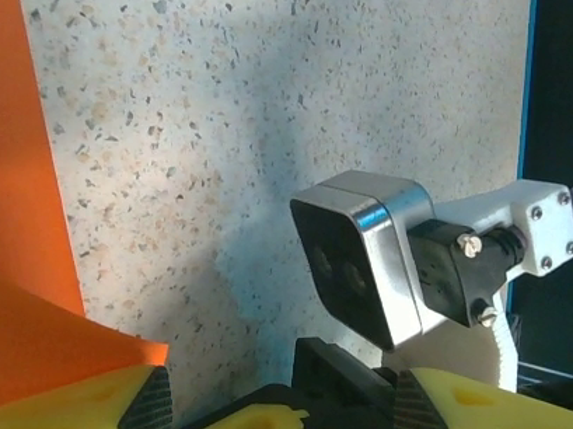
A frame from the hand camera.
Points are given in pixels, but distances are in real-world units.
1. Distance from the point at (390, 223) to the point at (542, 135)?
50.1 centimetres
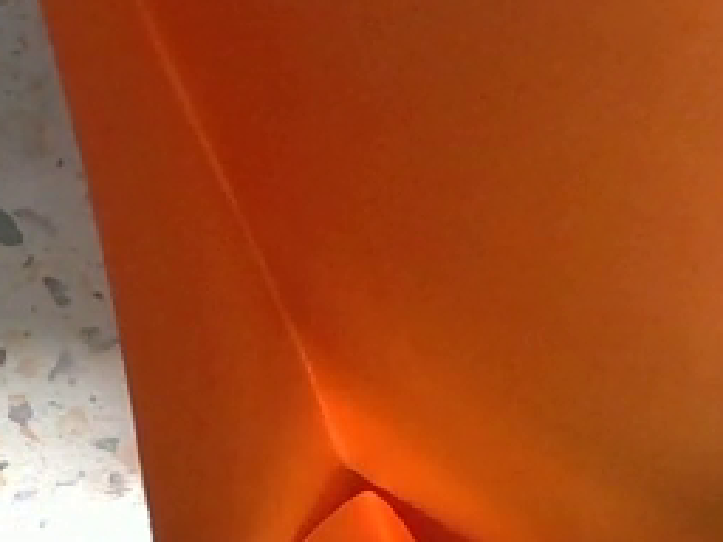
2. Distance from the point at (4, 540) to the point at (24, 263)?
3.3 centimetres
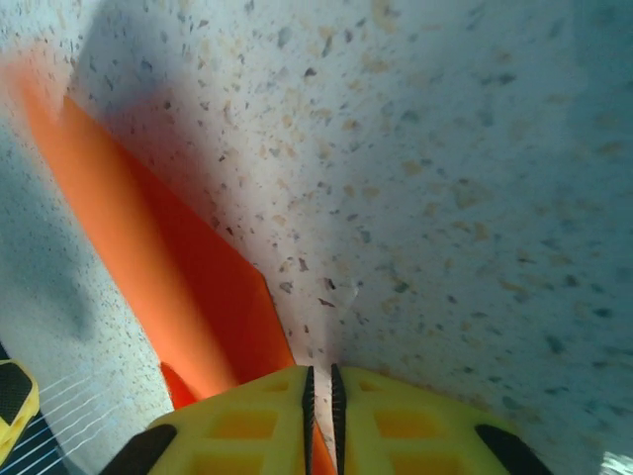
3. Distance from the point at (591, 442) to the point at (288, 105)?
7.8 centimetres
